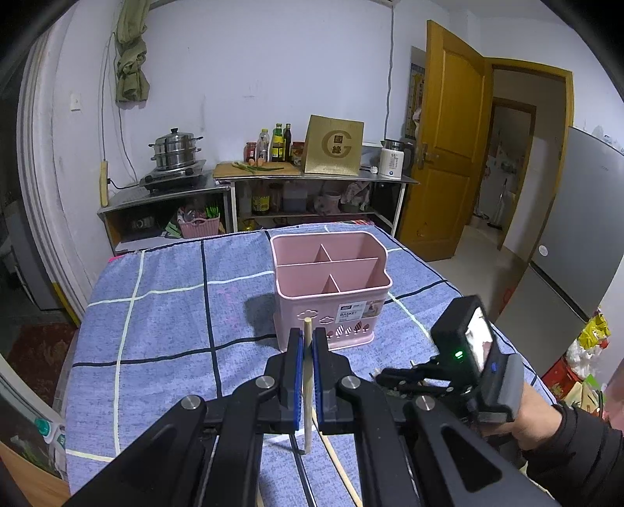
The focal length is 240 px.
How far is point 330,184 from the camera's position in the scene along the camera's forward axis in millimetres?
1610

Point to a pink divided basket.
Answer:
(332, 289)

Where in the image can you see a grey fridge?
(577, 234)

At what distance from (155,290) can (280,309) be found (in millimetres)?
293

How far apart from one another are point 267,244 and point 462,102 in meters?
1.754

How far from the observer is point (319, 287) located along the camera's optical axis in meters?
0.321

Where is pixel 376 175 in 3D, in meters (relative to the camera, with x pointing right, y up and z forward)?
(0.399, 0.585, 1.314)

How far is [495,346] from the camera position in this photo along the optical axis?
0.565 ft

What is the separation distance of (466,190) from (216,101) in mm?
1998

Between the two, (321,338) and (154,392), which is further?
(154,392)

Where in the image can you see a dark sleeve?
(575,448)

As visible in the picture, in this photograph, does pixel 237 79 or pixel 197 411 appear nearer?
pixel 197 411

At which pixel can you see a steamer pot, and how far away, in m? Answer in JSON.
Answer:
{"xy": [176, 150], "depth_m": 0.976}

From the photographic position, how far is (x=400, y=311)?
0.406 meters

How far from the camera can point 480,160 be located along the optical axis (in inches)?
58.18

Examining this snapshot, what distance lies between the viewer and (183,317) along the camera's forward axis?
0.358 m

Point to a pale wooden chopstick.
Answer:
[307, 326]

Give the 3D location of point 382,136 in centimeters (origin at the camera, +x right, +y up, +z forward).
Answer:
(54.9, 103.3, 154.8)

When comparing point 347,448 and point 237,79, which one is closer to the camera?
point 347,448

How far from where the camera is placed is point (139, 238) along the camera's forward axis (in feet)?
3.582

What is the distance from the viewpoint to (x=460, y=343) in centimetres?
15.5

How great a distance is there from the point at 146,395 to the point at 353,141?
1.284 meters

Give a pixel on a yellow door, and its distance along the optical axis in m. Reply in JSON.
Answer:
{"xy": [452, 137], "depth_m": 1.282}
